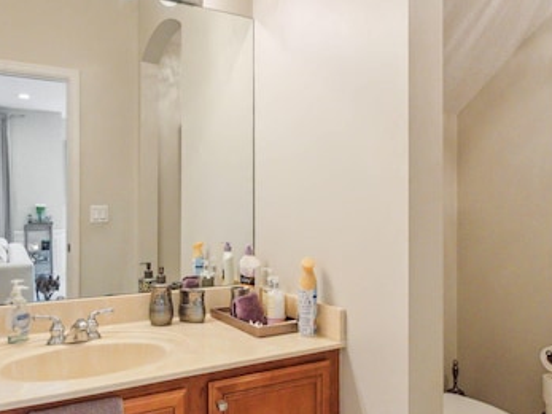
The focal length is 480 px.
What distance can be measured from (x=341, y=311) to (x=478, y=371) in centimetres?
143

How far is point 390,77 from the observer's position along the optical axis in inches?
53.0

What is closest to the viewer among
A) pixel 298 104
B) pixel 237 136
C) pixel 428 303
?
pixel 428 303

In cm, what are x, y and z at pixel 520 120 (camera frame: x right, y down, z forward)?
(116, -41, 230)

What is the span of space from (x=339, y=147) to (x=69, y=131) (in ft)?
3.27

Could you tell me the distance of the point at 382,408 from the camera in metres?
1.36

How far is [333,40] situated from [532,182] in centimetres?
129

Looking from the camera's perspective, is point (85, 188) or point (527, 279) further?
point (527, 279)

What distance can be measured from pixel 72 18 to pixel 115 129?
42 cm

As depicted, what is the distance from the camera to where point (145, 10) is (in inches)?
73.7

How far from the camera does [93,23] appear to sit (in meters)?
1.78

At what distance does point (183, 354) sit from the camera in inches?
54.7

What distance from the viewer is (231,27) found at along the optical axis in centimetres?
203

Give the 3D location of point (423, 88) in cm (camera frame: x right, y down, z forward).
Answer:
(40, -32, 133)

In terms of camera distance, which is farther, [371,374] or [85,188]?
[85,188]

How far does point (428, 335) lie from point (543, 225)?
1.23m

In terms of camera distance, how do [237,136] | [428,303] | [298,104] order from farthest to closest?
[237,136] → [298,104] → [428,303]

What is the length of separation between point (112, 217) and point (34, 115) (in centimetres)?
45

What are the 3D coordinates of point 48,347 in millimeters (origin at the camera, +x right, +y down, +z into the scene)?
(-704, 436, 1440)

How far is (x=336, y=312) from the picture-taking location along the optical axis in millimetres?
1516

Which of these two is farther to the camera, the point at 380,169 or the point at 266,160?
the point at 266,160

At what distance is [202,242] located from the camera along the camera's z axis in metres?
1.99

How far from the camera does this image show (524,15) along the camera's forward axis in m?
2.15
